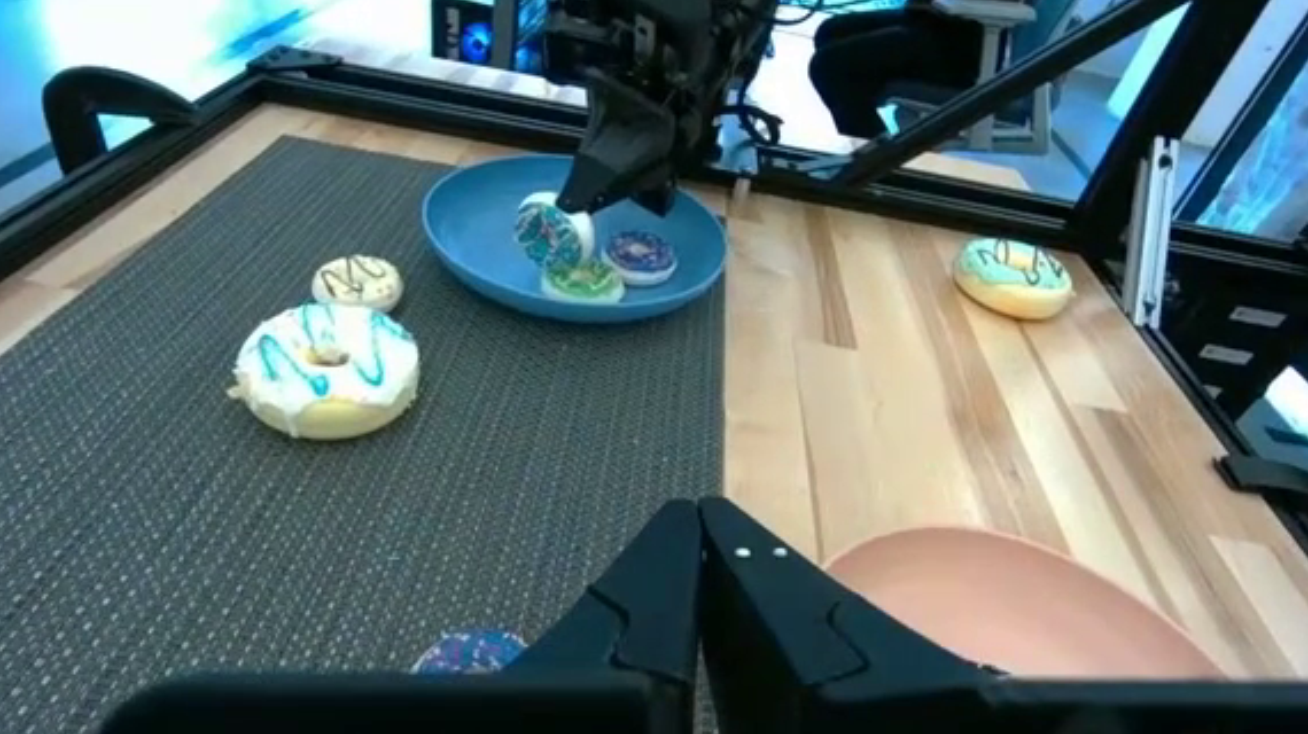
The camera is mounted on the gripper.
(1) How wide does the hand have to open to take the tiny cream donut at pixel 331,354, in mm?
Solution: 84
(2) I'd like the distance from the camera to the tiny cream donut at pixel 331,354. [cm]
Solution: 35.7
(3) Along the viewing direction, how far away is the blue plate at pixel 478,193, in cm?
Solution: 53.2
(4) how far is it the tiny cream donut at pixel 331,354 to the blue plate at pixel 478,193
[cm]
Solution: 21.9
